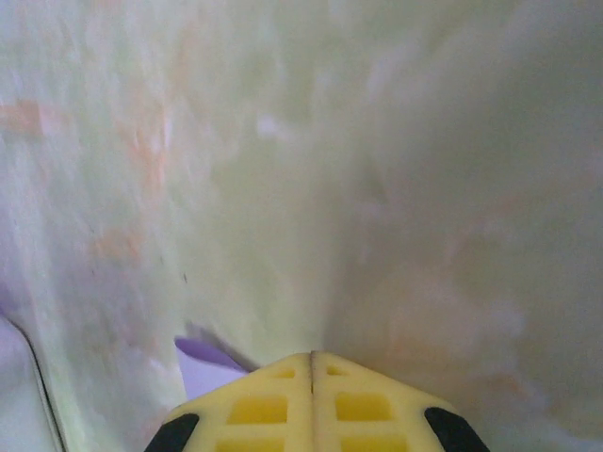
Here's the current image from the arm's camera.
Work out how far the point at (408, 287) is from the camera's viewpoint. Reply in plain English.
In this image, the depth of the point at (408, 287) is roughly 0.076 m.
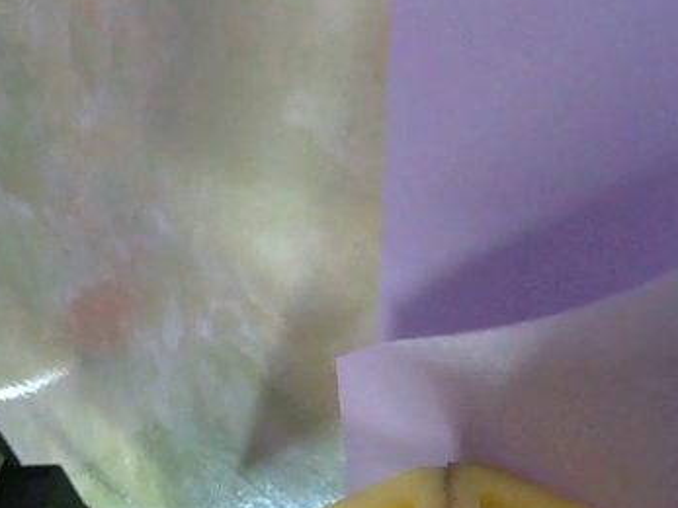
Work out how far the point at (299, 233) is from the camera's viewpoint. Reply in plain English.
In this image, the depth of the point at (299, 233) is roughly 0.130 m.
